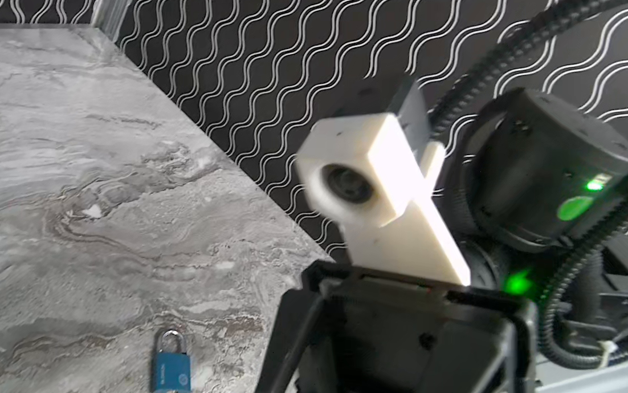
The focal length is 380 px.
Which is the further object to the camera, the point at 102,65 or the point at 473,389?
the point at 102,65

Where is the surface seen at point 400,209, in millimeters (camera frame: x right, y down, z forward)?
(28, 4, 130)

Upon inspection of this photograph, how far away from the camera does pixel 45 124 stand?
0.466 meters

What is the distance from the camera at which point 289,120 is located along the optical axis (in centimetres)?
68.6

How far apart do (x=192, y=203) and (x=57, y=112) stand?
0.214 metres

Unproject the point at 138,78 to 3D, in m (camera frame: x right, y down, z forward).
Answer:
(-0.319, -0.200, 0.663)

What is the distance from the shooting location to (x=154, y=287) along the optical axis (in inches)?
16.76

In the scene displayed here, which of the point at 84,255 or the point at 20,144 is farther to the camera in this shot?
the point at 20,144

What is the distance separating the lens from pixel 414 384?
0.530ft

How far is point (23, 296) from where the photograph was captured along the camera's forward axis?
33.0 centimetres

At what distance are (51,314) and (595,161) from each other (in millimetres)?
417

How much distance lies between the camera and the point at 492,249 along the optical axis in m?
0.204

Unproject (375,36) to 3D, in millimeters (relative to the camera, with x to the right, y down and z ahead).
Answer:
(90, -228, 591)

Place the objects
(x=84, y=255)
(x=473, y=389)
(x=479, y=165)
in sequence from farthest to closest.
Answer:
(x=84, y=255)
(x=479, y=165)
(x=473, y=389)

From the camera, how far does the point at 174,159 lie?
588mm

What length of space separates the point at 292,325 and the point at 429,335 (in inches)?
2.16

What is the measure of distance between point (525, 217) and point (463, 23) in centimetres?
44.0

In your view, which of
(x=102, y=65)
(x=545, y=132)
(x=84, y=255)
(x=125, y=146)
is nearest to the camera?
(x=545, y=132)

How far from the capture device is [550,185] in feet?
0.600

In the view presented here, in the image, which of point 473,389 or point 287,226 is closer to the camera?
point 473,389

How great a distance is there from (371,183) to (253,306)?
418mm

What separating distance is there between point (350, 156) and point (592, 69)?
1.759 feet

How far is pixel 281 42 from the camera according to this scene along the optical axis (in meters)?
0.643
